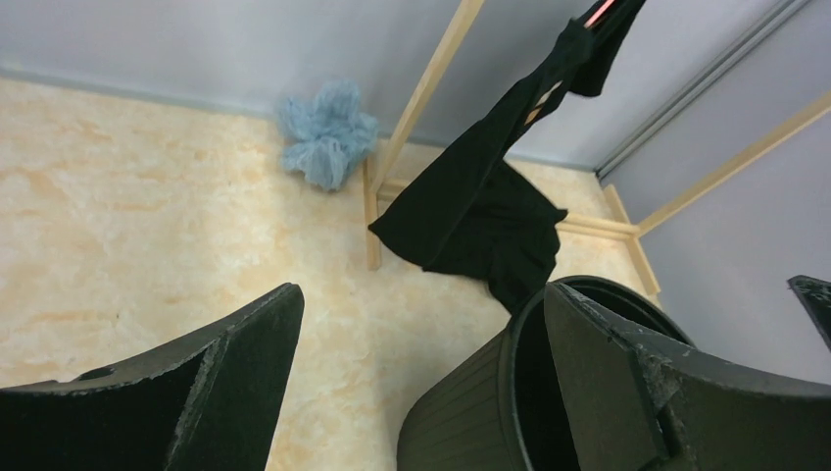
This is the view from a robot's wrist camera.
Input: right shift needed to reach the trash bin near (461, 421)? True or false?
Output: True.
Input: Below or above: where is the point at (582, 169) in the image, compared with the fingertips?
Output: Above.
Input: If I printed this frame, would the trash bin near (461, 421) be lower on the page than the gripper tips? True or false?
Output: True.
